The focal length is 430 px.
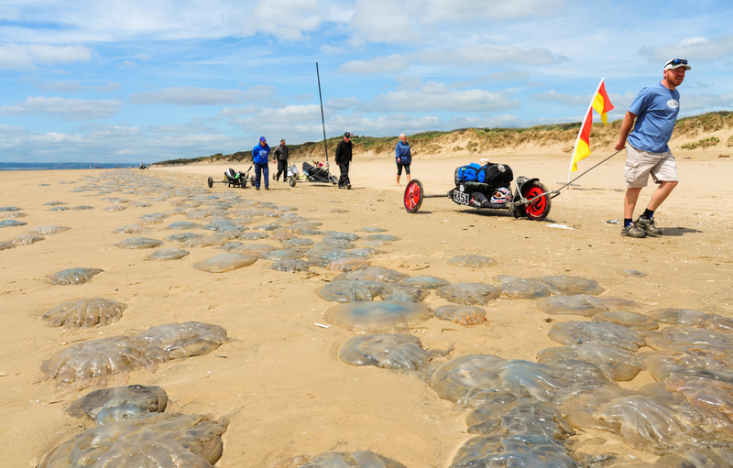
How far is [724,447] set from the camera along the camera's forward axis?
1.47 meters

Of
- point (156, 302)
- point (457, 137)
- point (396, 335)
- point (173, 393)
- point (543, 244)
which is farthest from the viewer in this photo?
point (457, 137)

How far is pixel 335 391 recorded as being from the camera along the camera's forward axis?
1.94 m

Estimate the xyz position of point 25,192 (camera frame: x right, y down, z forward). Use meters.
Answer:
(-9.76, -1.18, 12.42)

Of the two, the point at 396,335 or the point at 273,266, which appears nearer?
the point at 396,335

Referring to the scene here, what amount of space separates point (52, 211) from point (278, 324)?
23.8ft

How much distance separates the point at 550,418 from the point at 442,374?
1.71ft

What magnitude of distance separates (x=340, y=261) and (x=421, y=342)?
1.74 meters

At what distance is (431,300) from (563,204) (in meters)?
6.67

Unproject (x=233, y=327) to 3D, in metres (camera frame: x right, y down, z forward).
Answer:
(-0.81, 0.57, 2.64)

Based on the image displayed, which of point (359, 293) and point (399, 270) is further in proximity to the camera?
point (399, 270)

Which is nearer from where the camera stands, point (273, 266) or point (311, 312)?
point (311, 312)

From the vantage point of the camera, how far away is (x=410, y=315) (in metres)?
2.73

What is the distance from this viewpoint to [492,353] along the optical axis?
7.55 feet

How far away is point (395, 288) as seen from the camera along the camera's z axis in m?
3.21

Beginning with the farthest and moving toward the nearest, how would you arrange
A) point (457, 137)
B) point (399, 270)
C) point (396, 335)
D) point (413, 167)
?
point (457, 137) > point (413, 167) > point (399, 270) > point (396, 335)

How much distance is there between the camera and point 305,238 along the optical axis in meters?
5.25

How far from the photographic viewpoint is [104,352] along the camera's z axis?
2.17 m

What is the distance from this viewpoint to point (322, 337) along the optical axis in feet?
8.27

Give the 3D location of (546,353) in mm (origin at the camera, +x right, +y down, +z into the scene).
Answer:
(932, 617, 2248)

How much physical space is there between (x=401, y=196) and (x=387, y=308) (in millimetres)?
8194

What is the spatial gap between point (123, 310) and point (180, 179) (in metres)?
19.7

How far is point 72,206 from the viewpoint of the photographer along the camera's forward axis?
8375 millimetres
